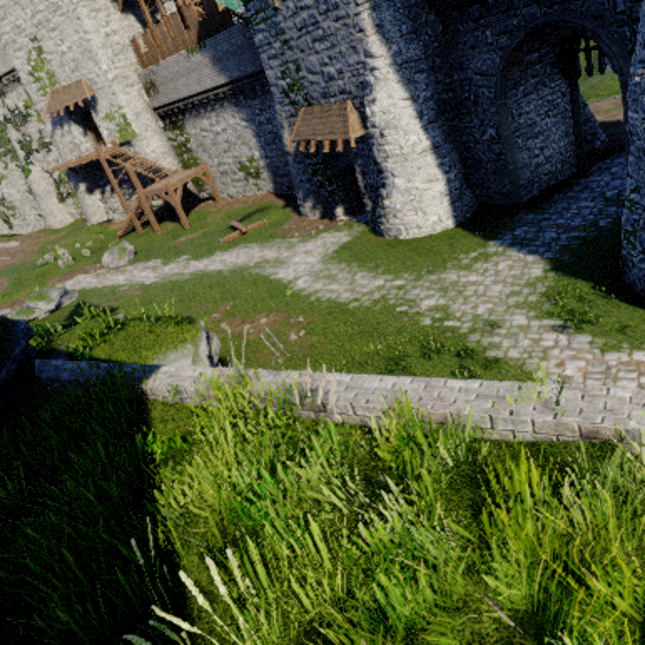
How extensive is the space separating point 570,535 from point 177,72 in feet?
126

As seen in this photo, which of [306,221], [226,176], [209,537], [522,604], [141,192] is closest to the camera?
[522,604]

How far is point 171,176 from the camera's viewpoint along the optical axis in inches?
1522

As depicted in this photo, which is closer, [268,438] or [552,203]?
[268,438]

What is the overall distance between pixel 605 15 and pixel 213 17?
77.3ft

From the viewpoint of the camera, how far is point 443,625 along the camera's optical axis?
3.40m

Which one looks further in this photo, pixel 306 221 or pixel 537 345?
pixel 306 221

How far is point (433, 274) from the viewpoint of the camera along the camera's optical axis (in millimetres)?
19116

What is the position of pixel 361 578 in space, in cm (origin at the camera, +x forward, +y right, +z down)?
(386, 28, 184)

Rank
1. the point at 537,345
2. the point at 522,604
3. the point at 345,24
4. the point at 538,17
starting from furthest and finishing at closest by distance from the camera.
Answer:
1. the point at 345,24
2. the point at 538,17
3. the point at 537,345
4. the point at 522,604

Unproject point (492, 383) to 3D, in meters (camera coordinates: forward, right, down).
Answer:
(5.36, 1.69, 0.61)

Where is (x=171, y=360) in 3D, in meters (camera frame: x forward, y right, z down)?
(12.49, -3.55, 0.88)

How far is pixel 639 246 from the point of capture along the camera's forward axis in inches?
545

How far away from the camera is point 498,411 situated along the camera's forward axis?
4.99 meters

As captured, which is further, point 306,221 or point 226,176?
point 226,176

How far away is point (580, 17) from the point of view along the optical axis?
52.9 feet

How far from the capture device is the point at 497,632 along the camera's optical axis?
3269 mm

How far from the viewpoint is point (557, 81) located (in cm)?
2137

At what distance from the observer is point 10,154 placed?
52193 mm

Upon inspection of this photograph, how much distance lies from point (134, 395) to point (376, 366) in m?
8.81

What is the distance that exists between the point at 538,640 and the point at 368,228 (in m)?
23.4

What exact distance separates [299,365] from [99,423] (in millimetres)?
10058

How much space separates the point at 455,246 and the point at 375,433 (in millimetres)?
16345
